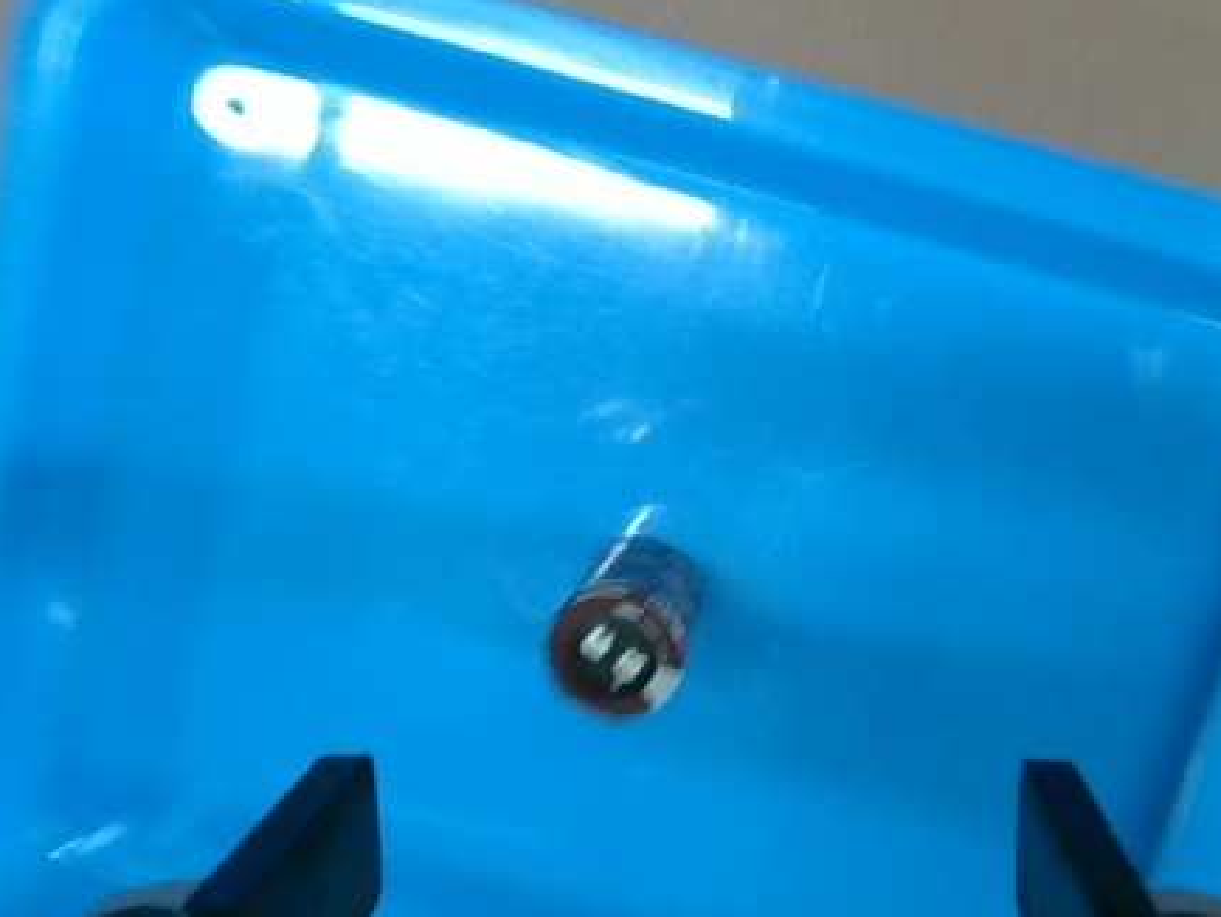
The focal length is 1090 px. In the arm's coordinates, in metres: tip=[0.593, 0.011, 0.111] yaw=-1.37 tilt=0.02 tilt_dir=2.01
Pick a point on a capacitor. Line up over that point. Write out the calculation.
Capacitor: pixel (623, 623)
Where the gripper would land: (734, 616)
Offset right in the picture ≈ -0.021 m
Offset up in the picture ≈ 0.011 m
Picture right, in the arm's axes = (cos(yaw), sin(yaw)) = (cos(-1.37), sin(-1.37)) = (0.199, -0.980)
Picture up, in the arm's axes = (-sin(yaw), cos(yaw)) = (0.980, 0.199)
Move = offset right × picture right + offset up × picture up = -0.021 × (0.199, -0.980) + 0.011 × (0.980, 0.199) = (0.007, 0.023) m
Target = tip + move = (0.593, 0.011) + (0.007, 0.023) = (0.600, 0.034) m
Length of the move = √(0.007² + 0.023²) = 0.024 m
Lined up to begin with (within 0.02 m)? 0.024 ≥ 0.02, so no
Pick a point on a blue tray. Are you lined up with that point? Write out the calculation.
Blue tray: pixel (392, 285)
Where the gripper would land: (734, 616)
Offset right in the picture ≈ -0.082 m
Offset up in the picture ≈ 0.085 m
Picture right, in the arm's axes = (cos(yaw), sin(yaw)) = (cos(-1.37), sin(-1.37)) = (0.199, -0.980)
Picture up, in the arm's axes = (-sin(yaw), cos(yaw)) = (0.980, 0.199)
Move = offset right × picture right + offset up × picture up = -0.082 × (0.199, -0.980) + 0.085 × (0.980, 0.199) = (0.067, 0.097) m
Target = tip + move = (0.593, 0.011) + (0.067, 0.097) = (0.660, 0.108) m
Length of the move = √(0.067² + 0.097²) = 0.118 m
Lined up (within 0.02 m)? 0.118 ≥ 0.02, so no
